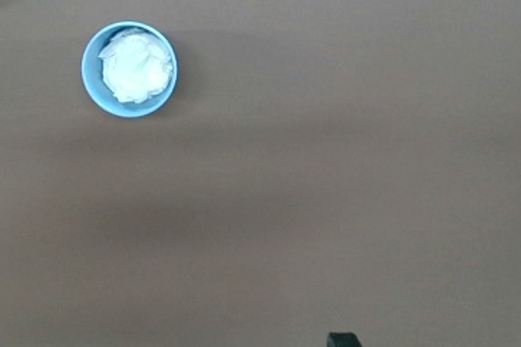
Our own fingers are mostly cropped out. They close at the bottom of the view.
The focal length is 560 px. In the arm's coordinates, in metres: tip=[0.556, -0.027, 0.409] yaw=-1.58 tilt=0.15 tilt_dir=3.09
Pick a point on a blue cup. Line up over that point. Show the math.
Blue cup: at (91, 65)
Where the gripper would land: (191, 98)
Gap right in the image ≈ -0.084 m
Gap up in the image ≈ 0.045 m
Image right, in the arm's axes = (cos(yaw), sin(yaw)) = (cos(-1.58), sin(-1.58)) = (-0.009, -1.000)
Image up, in the arm's axes = (-sin(yaw), cos(yaw)) = (1.000, -0.009)
Move = gap right × image right + gap up × image up = -0.084 × (-0.009, -1.000) + 0.045 × (1.000, -0.009) = (0.046, 0.084) m
New position = tip + move = (0.556, -0.027) + (0.046, 0.084) = (0.602, 0.057) m
Length of the move = √(0.046² + 0.084²) = 0.096 m
Already lined up (within 0.02 m)? 0.096 ≥ 0.02, so no
